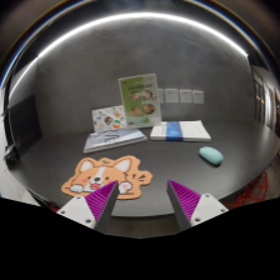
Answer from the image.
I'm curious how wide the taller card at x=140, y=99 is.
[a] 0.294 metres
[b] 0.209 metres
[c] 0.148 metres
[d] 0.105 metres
b

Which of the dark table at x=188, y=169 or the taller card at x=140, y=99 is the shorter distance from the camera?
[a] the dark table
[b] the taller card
a

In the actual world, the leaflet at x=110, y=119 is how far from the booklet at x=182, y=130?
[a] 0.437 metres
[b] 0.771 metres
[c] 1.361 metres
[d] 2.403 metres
a

